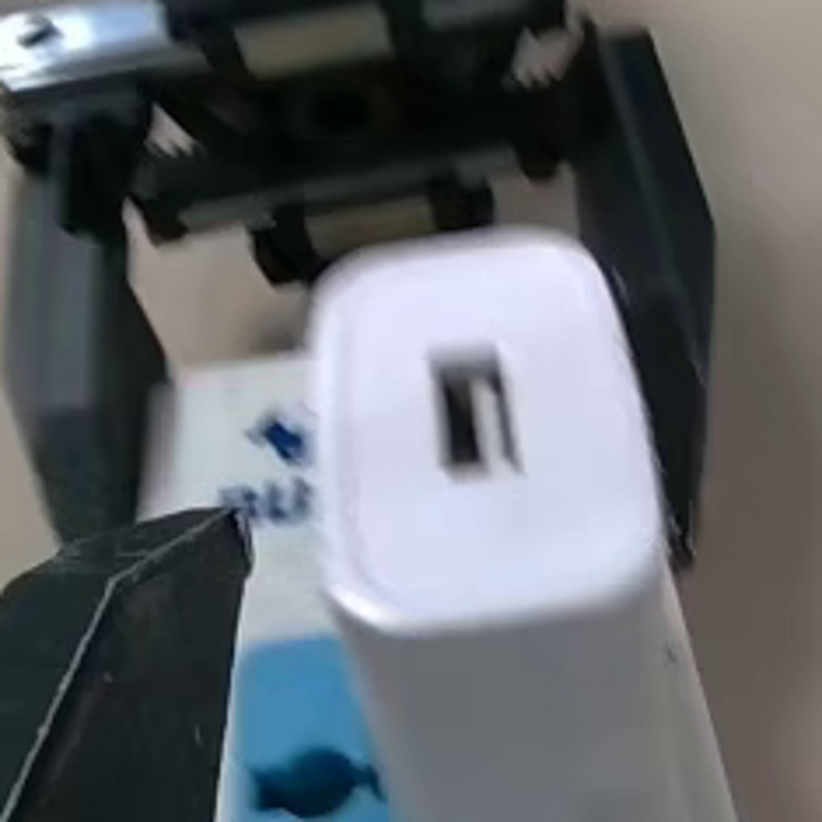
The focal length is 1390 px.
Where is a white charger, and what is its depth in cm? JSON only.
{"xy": [494, 547], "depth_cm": 8.1}
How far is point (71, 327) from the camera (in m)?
0.155
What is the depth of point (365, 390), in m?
0.089
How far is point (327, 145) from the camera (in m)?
0.178
